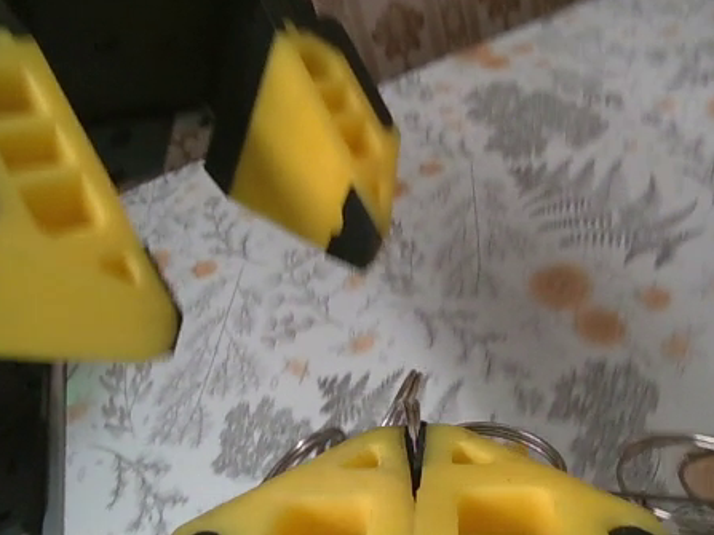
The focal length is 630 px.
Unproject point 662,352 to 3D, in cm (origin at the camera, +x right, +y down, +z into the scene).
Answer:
(17.0, 4.7, 33.7)

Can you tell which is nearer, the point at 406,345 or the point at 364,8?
the point at 406,345

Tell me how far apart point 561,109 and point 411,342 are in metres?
0.28

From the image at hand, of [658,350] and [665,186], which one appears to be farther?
[665,186]

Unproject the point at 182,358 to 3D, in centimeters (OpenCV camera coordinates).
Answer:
(-11.8, 6.1, 44.0)

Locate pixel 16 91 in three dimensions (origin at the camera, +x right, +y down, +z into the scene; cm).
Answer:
(-6.3, -3.3, 11.7)

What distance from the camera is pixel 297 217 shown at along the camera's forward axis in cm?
17.3

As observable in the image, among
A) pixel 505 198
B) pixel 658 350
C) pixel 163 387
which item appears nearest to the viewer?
pixel 658 350

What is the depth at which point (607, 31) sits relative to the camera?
0.62 m

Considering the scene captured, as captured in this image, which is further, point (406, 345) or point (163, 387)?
point (163, 387)

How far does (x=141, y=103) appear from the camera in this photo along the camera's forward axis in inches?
6.91

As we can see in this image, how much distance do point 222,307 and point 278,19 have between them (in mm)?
328

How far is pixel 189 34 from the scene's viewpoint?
0.17 m

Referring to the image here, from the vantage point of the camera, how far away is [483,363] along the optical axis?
366 mm

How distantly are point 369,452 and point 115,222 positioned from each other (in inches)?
2.49

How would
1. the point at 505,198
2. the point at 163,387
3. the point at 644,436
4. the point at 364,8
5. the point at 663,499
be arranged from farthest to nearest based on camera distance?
the point at 364,8
the point at 505,198
the point at 163,387
the point at 644,436
the point at 663,499

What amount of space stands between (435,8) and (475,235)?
0.39 m

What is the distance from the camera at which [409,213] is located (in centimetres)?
48.8

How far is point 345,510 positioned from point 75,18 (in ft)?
0.42

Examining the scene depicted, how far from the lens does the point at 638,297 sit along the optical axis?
367 mm

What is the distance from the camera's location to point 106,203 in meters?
0.12

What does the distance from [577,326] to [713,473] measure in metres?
0.11

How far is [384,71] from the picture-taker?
0.74 m
